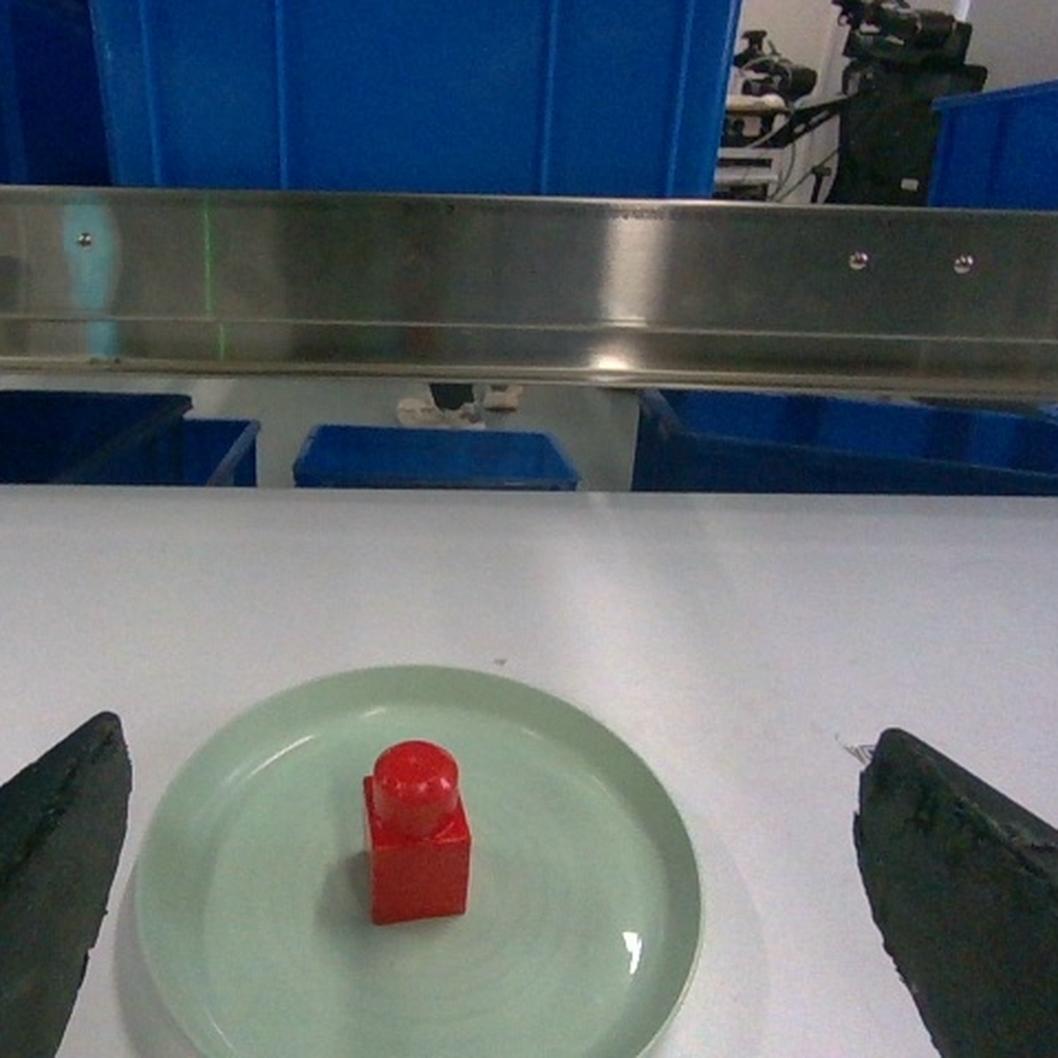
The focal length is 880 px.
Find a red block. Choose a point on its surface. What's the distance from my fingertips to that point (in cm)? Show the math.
Where the fingertips would meet: pixel (493, 746), depth ≈ 10.1 cm
Red block: pixel (415, 821), depth ≈ 26.8 cm
Ahead = object depth − fingertip depth = 26.8 − 10.1 = 16.7 cm
Right of the fingertips ≈ -0.9 cm
Down from the fingertips ≈ 6.0 cm
Straight-line distance = √(ahead² + right² + down²) = √(16.7² + (-0.9)² + 6.0²) = 17.8 cm
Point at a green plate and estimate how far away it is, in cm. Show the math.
Position in the image: (567, 957)
Opposite edges: (139, 862), (695, 862)
Span in the image = 695 − 139 = 556 px
Real span ≈ 18.7 cm
Distance from the camera = focal length × real span / span in the image = 880 × 18.7 / 556 = 29.6 cm
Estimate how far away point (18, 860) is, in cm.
7.5
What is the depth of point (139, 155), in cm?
44.8
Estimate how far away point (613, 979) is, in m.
0.270
